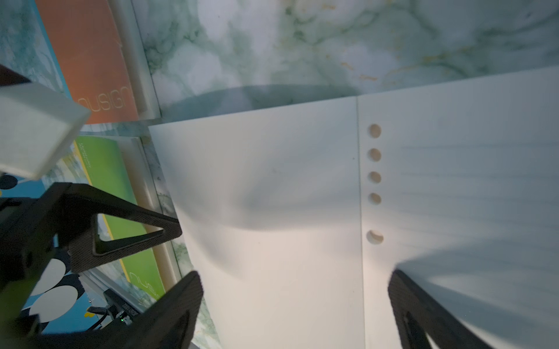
Relative to the hand, does the orange notebook at (78, 22) fall on the left or right?
a: left
b: right
a
Compute the depth of the orange notebook at (78, 22) in camera coordinates.
a: 2.6 cm
b: 15.4 cm
c: 8.5 cm
d: 4.7 cm
b
Advance the TCP 30 cm along its approach direction: would it remain short of the green cover at (100, 151)?
a: No
b: Yes
a
distance left right from fingers to the green cover at (100, 151)?
a: right: 20.0 cm
b: left: 20.0 cm
b
up or down in the cam view to aim at the orange notebook at (78, 22)
a: down
b: up
b
